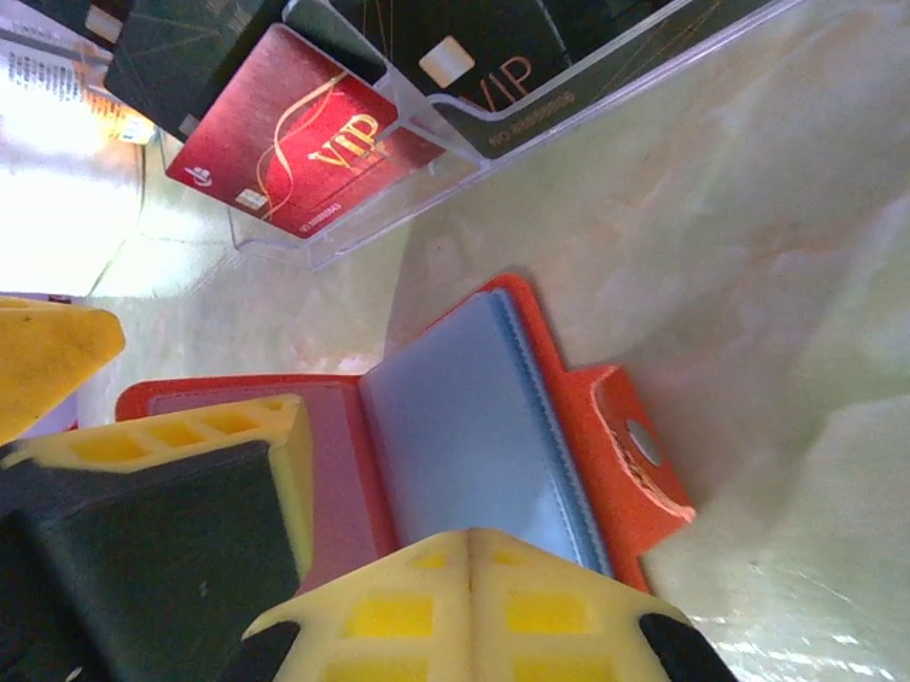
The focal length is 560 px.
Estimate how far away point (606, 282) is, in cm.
12.4
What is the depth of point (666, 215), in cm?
11.4
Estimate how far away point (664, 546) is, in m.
0.114
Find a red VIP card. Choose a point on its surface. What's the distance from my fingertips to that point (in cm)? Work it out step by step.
Where the fingertips would meet: pixel (469, 558), depth ≈ 9.3 cm
Red VIP card: pixel (286, 148), depth ≈ 16.5 cm
Forward = object depth − fingertip depth = 16.5 − 9.3 = 7.2 cm
Right of the fingertips ≈ -5.3 cm
Down from the fingertips ≈ -9.4 cm
Total distance = √(forward² + right² + down²) = √(7.2² + (-5.3)² + (-9.4)²) = 13.0 cm
